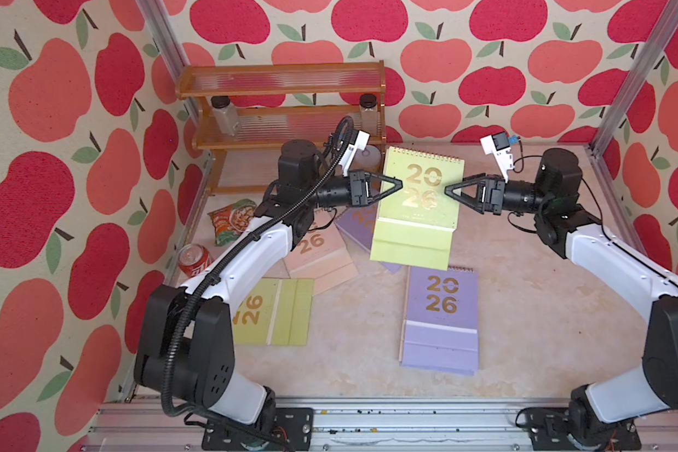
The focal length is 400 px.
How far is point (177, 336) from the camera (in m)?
0.422
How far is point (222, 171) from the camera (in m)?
1.181
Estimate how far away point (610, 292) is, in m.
0.933
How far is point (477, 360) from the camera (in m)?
0.805
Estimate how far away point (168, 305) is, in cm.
44.7
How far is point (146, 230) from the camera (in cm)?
90.0
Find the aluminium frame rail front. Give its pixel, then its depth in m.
(462, 451), 0.744 m
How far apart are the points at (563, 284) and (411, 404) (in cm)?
44.4
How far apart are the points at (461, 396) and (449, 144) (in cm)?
71.8
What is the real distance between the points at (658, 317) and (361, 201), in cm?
45.3
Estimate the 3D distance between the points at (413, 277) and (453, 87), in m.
0.541
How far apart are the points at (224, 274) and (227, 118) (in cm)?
59.9
